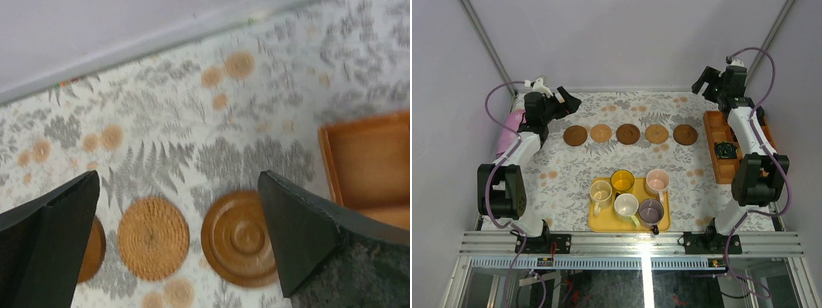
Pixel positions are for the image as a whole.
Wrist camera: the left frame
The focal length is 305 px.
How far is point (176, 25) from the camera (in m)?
0.461
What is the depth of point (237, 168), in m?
0.378
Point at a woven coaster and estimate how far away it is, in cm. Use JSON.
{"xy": [153, 237], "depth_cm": 39.8}
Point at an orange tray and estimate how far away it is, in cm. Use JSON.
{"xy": [375, 164], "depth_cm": 31.6}
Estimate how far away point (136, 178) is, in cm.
43.2
